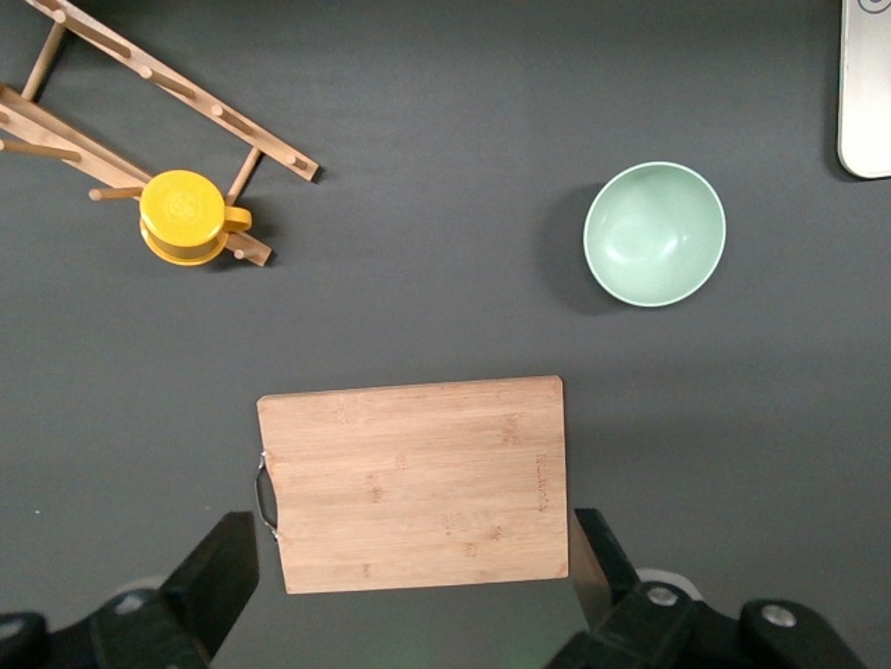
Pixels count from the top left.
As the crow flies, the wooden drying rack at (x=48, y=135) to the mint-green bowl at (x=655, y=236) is 22.9 in.
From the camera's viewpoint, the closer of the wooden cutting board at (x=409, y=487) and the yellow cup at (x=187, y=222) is the yellow cup.
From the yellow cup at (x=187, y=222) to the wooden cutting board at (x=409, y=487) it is 13.8 in.
